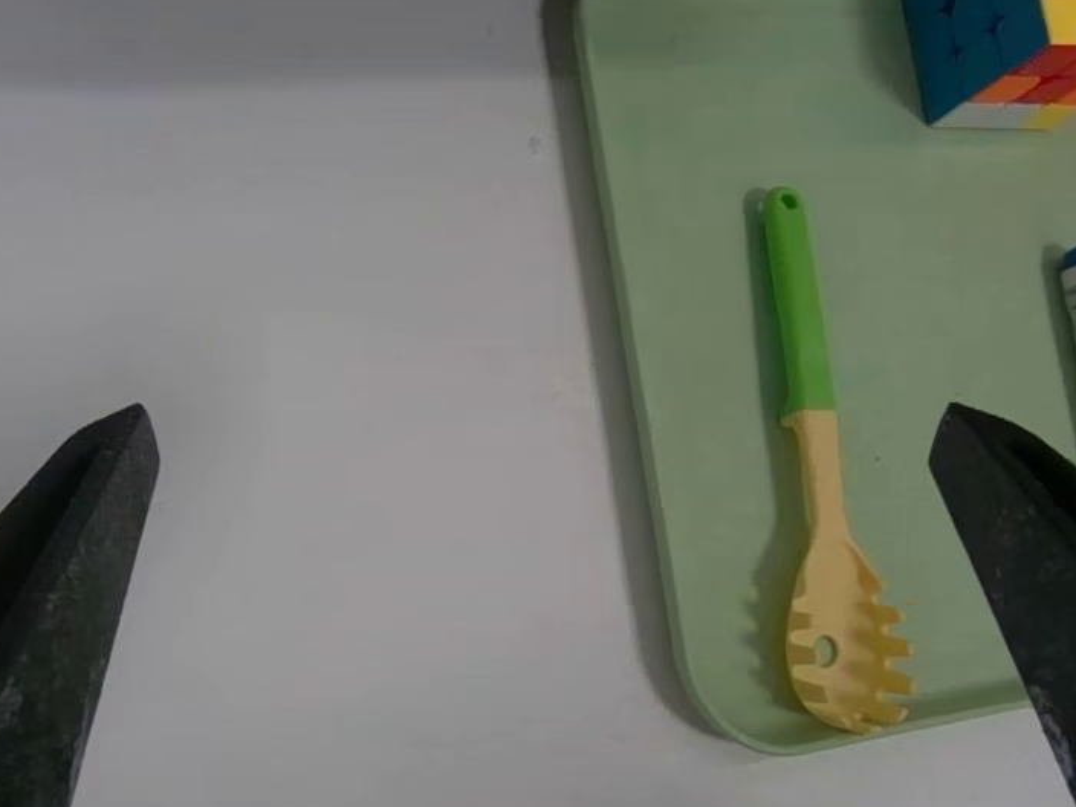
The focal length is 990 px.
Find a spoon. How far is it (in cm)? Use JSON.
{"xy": [816, 471], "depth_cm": 30.6}
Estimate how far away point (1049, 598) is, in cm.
9.5
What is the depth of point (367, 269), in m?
0.297
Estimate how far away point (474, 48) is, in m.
0.317
